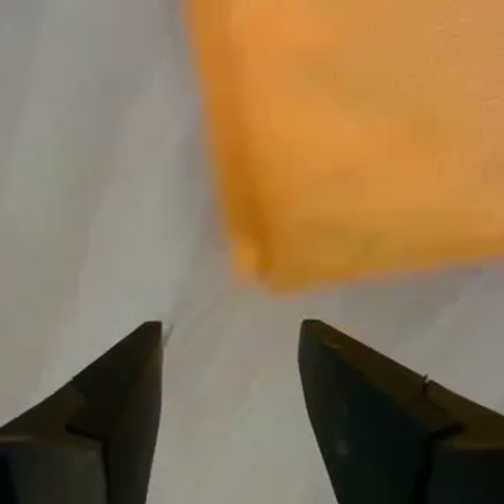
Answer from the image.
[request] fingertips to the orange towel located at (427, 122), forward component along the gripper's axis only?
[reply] 0.081m
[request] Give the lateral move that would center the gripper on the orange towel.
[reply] 0.078m right
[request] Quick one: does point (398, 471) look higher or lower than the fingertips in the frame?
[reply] lower
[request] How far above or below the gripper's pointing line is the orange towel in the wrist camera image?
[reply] 0.047m up
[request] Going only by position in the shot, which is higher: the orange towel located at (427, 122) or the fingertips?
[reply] the orange towel located at (427, 122)
